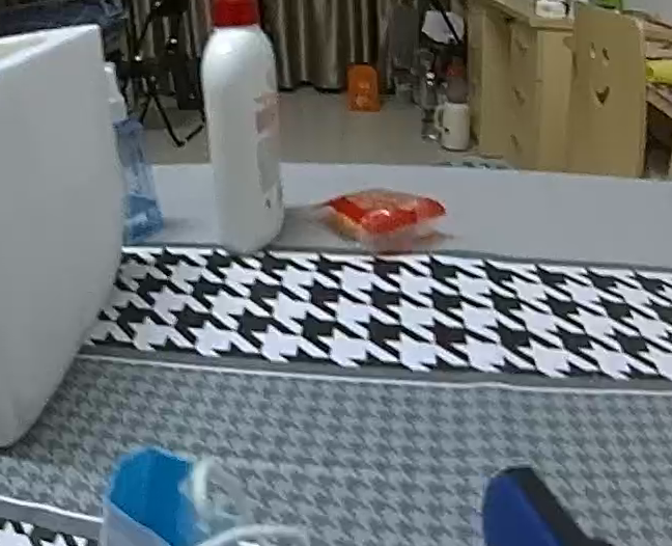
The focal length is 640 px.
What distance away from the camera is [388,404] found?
245 mm

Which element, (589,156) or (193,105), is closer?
(589,156)

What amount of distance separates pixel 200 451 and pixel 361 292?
0.416 ft

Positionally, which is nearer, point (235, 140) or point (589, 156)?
point (235, 140)

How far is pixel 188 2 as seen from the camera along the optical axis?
8.189ft

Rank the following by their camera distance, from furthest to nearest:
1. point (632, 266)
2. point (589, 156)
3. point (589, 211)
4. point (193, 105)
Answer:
point (193, 105) → point (589, 156) → point (589, 211) → point (632, 266)

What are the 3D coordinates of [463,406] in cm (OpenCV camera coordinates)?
(5.1, 5.1, 24.3)

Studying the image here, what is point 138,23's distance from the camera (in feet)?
10.056

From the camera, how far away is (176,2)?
7.928 ft

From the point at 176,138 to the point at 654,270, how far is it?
2.506m

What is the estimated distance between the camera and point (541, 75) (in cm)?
142.9

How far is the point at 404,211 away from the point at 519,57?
57.98 inches

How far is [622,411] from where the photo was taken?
0.783 ft

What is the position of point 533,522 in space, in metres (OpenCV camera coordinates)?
(0.032, 0.038, 0.092)

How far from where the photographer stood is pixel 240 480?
0.210 meters

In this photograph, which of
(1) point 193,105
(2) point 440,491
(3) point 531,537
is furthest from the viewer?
(1) point 193,105

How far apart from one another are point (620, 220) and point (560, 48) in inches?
45.96

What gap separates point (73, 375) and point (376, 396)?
0.429 ft

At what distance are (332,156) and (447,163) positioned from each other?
1.412 ft

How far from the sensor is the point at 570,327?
0.290m

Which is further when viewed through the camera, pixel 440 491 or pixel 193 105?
pixel 193 105

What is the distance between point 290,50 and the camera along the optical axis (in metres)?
3.138

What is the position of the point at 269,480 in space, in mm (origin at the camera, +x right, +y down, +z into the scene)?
(-21, 71, 209)
